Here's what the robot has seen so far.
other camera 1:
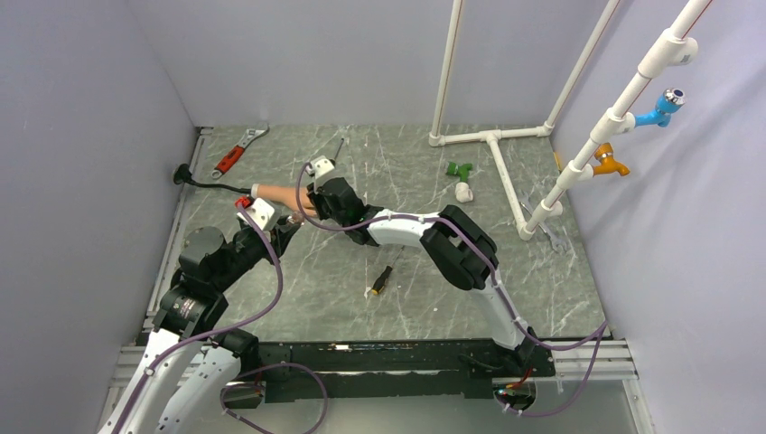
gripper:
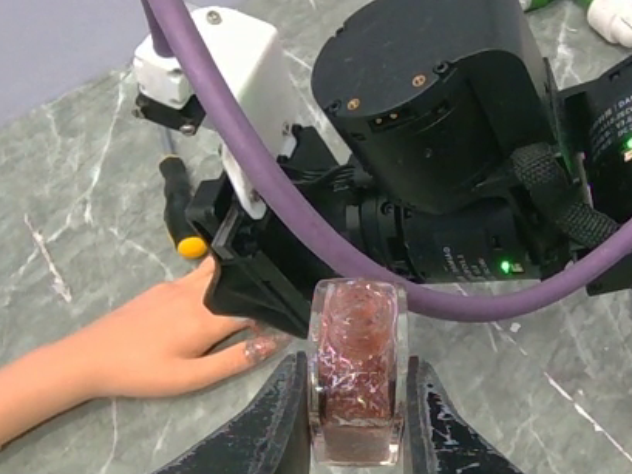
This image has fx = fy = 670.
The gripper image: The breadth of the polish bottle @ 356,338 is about 0.02 metres.
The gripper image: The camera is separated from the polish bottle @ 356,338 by 0.14 metres.
